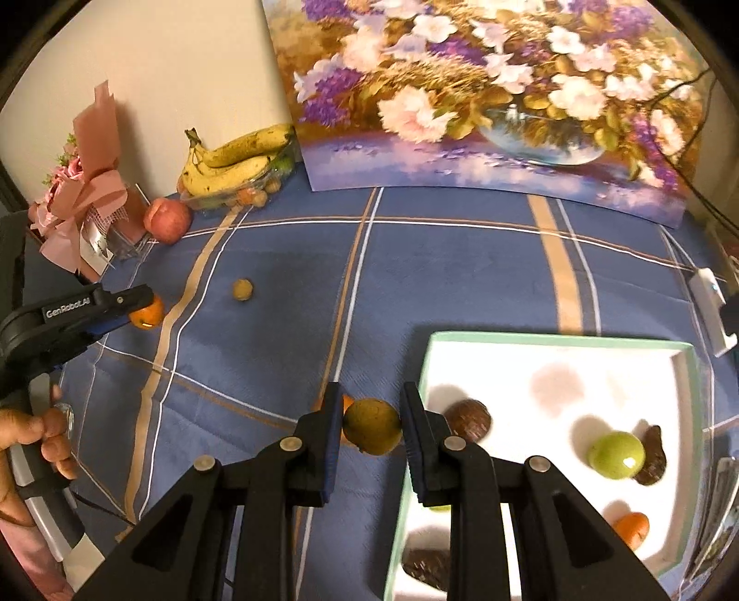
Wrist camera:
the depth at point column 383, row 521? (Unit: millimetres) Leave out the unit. 172
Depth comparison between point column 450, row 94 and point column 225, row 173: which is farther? point column 225, row 173
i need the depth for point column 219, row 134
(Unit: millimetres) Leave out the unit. 372
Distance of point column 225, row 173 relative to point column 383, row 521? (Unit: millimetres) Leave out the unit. 456
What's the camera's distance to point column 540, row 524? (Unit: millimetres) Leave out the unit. 42
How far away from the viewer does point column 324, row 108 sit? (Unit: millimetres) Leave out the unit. 269
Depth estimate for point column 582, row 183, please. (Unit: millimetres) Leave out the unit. 254
